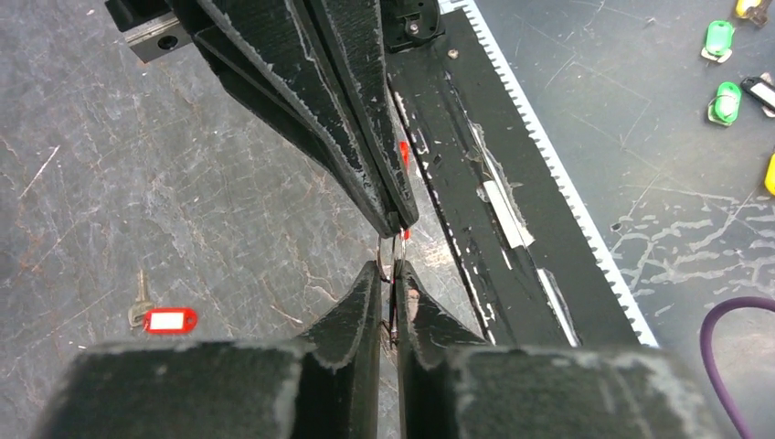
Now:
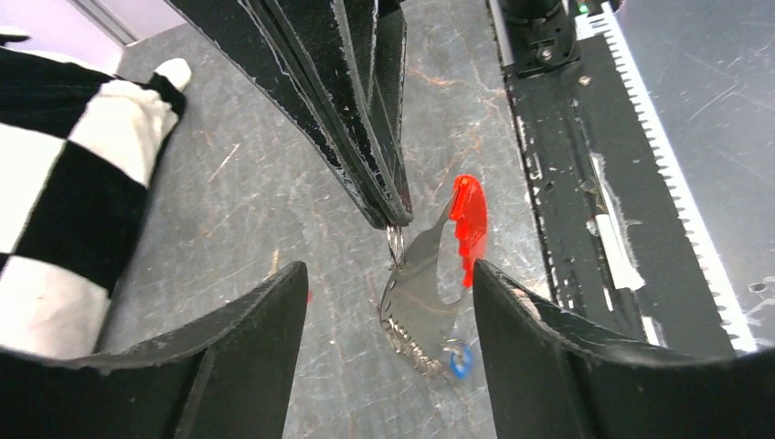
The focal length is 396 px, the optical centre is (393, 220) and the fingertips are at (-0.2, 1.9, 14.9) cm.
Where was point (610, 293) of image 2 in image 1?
[506, 253]
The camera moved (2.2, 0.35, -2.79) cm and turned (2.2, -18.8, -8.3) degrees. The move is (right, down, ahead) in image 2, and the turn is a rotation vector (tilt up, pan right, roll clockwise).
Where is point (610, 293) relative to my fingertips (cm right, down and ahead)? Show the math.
Same point in image 1: (506, 253)
Lens distortion: small
Without the rotation = (506, 253) rotated by (-2.2, 18.8, 8.3) degrees = (659, 305)
Disparity in x = 659 - 610 = 49 px
Pixels from centre = 659 - 393 = 266 px
Depth = (focal length * move right - pixels from centre * move ahead) / disparity = (396 * 2.2 - 266 * (-2.79)) / 49 = (871.2 - (-742.14)) / 49 = 1613.34 / 49 = 32.9 cm
Right of the camera = (x - centre x) * depth / focal length = (610 - 393) * 32.9 / 396 = 18.0 cm
Down from the camera = (y - centre y) * depth / focal length = (293 - 220) * 32.9 / 396 = 6.1 cm
Offset = (right, down, depth) - fingertips = (18.0, 6.1, 32.9) - (-0.2, 1.9, 14.9) = (18.2, 4.2, 18.0) cm
Between the fingers? no
